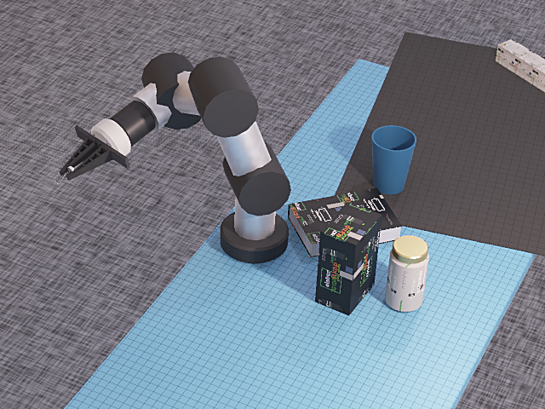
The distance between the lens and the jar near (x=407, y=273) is 7.4 ft.
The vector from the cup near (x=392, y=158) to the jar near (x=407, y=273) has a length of 1.0 ft.
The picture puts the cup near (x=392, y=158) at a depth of 8.2 ft.
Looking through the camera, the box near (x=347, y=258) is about 7.3 ft away.
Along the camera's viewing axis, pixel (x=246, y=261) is 7.8 ft out.
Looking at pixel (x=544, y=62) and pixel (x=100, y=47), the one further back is pixel (x=100, y=47).
